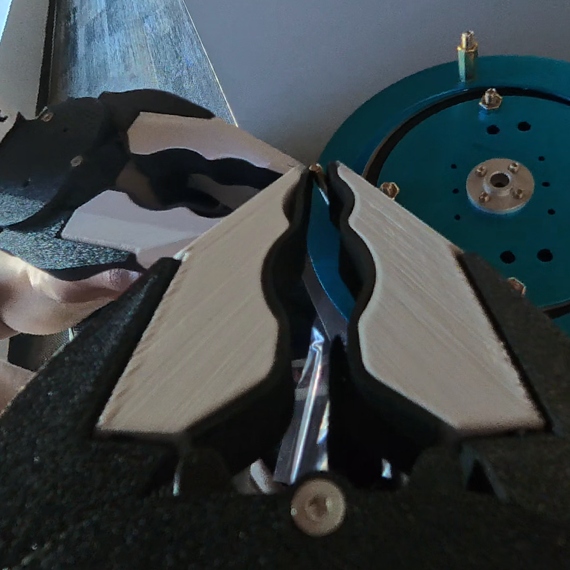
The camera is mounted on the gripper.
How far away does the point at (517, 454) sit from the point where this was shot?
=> 6.2 centimetres
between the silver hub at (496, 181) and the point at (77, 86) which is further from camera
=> the point at (77, 86)
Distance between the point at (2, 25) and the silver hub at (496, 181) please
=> 362.0 centimetres
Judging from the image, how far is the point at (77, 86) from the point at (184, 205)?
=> 291.0 centimetres
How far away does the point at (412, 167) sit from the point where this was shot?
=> 14.9 centimetres
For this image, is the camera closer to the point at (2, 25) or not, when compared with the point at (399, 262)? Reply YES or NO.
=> NO
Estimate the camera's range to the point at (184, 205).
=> 17.6 centimetres
